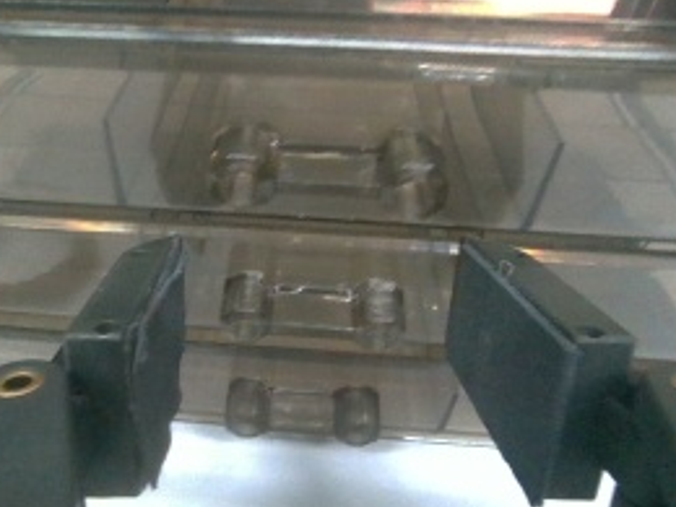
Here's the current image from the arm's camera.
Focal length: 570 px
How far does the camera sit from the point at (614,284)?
approximately 9.5 cm

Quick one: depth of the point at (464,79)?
approximately 8.3 cm

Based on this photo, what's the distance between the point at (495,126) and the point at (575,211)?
approximately 2.3 cm

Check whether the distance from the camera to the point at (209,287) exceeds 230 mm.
no

